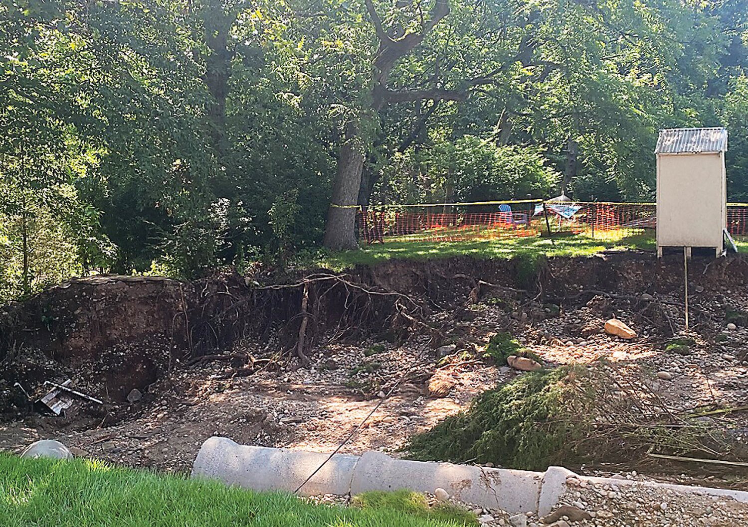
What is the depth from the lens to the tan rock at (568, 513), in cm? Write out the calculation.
Edges: (542, 519), (591, 515)
Actual size across the view ≈ 32.5 cm
Size in pixels = √((591 - 542)² + (519 - 515)²) = 49 px
Focal length ≈ 680 px
Depth = focal length · actual size / size in pixels = 680 · 32.5 / 49 = 451.0 cm
